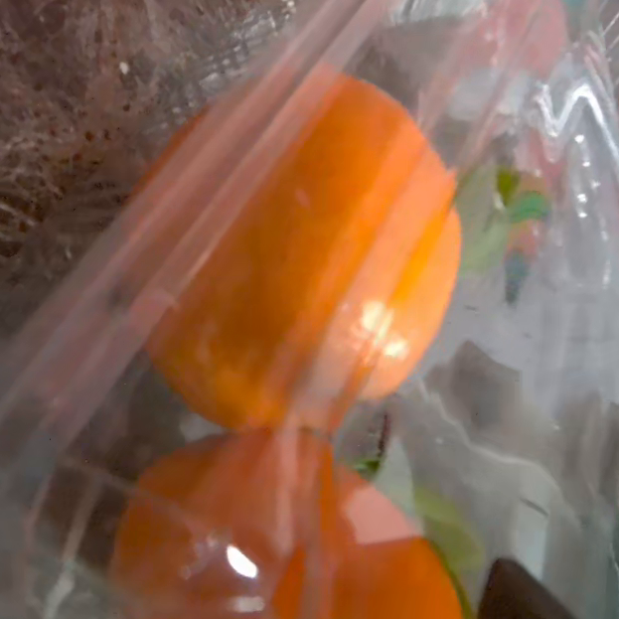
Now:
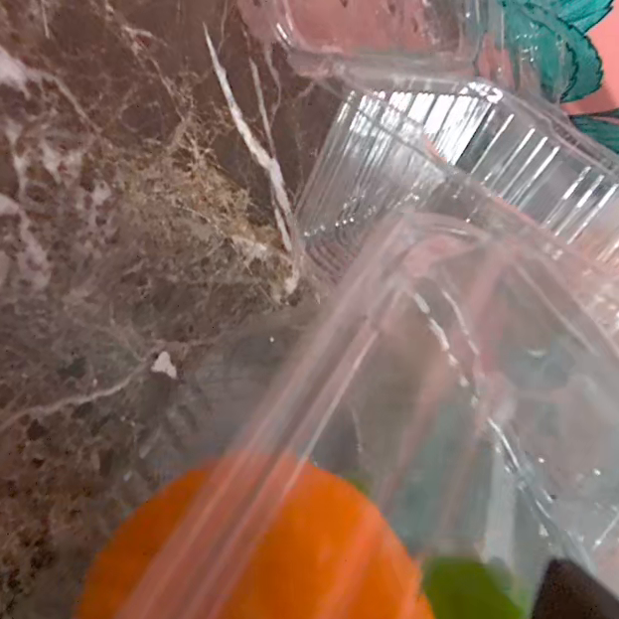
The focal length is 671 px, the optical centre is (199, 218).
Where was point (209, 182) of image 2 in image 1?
out of view
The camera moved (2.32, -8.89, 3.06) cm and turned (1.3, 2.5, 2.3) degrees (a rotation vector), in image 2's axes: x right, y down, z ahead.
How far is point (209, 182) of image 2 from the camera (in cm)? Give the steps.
In image 1: out of view, so can't triangulate
Estimated depth ~ 18.3 cm
